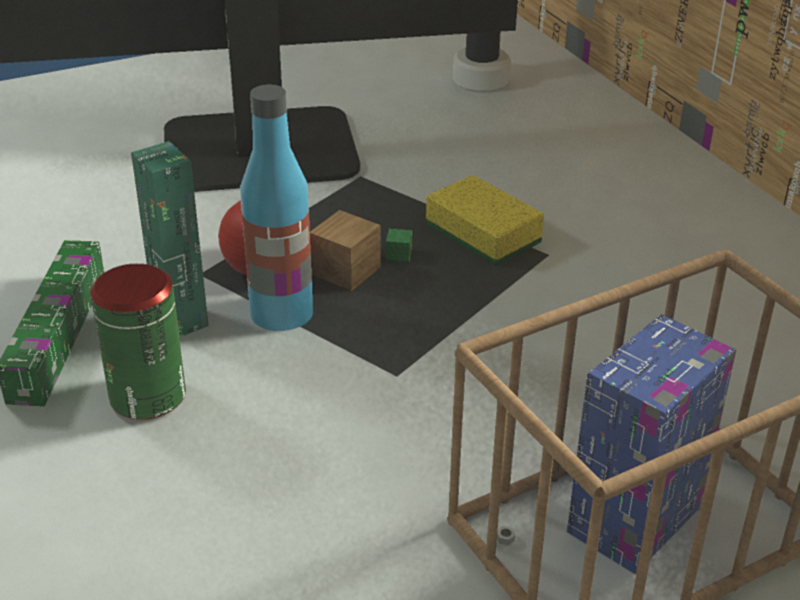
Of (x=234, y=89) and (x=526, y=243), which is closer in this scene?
(x=526, y=243)

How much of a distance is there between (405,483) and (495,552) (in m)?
0.112

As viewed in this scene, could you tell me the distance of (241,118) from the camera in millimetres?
1339

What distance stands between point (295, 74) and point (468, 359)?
84.7cm

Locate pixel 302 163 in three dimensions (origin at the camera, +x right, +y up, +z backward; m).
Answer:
(-0.111, 0.155, -1.357)

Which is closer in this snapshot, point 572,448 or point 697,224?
point 572,448

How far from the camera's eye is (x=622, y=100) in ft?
4.969

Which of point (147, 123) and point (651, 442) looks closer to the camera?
point (651, 442)

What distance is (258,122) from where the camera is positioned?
101.2 cm

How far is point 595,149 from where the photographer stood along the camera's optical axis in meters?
1.410

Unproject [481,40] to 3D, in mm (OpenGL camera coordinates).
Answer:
(102, 326, -1501)

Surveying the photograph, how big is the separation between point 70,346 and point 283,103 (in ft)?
0.993

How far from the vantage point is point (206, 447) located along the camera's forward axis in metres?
0.992

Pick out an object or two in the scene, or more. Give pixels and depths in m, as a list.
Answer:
- bottle (275, 220): 1.048 m
- box (50, 325): 1.054 m

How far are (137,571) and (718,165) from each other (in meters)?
0.832

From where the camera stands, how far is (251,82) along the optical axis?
1316mm

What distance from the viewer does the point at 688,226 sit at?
1.275 m

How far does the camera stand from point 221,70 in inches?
62.01
